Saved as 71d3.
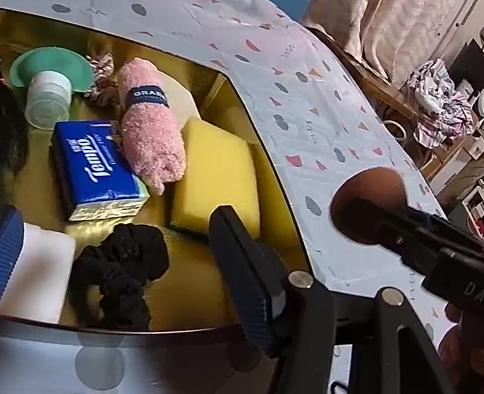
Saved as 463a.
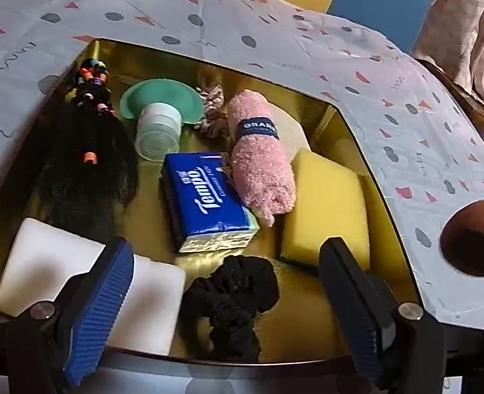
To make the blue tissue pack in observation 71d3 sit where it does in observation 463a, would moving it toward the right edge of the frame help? yes
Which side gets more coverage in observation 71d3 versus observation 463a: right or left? right
